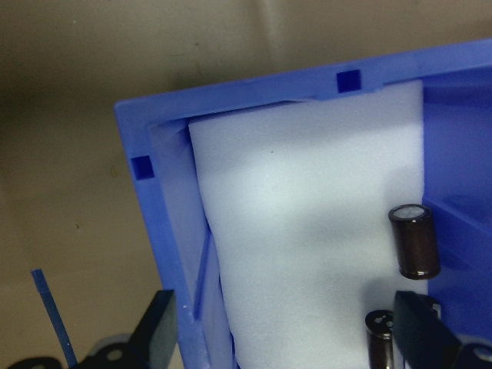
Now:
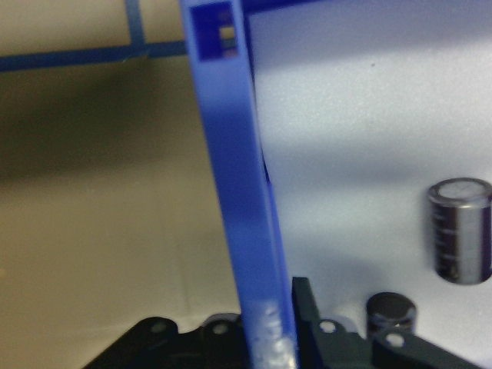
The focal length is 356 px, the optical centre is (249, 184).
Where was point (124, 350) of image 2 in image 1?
on the gripper
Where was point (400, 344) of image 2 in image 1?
on the gripper
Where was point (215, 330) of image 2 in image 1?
on the gripper
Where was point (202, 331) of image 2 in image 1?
on the gripper
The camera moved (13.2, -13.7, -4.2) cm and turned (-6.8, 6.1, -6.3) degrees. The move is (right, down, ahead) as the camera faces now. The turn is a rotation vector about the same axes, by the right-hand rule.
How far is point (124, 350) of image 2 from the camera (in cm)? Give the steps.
Same point in image 1: it moves with the camera, so can't triangulate
Depth ~ 10.1 cm
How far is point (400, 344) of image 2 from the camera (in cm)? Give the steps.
Same point in image 1: it moves with the camera, so can't triangulate
Depth ~ 10.1 cm
